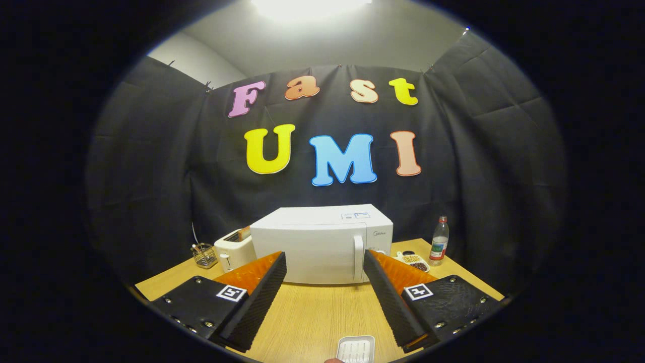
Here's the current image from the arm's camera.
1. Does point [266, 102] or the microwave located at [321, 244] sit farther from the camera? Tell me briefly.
As for point [266, 102] and the microwave located at [321, 244], the farther away is point [266, 102].
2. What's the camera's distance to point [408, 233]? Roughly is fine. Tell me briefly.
Seen from the camera, point [408, 233] lies at a depth of 79 cm.
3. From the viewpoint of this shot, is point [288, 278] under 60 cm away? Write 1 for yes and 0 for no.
1
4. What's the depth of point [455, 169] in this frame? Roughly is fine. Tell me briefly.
Point [455, 169] appears at a camera distance of 72 cm.
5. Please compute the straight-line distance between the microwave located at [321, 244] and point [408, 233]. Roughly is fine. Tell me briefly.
The real-world distance between the microwave located at [321, 244] and point [408, 233] is approximately 61 cm.
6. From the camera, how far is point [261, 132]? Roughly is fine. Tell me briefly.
In this image, the depth of point [261, 132] is roughly 86 cm.
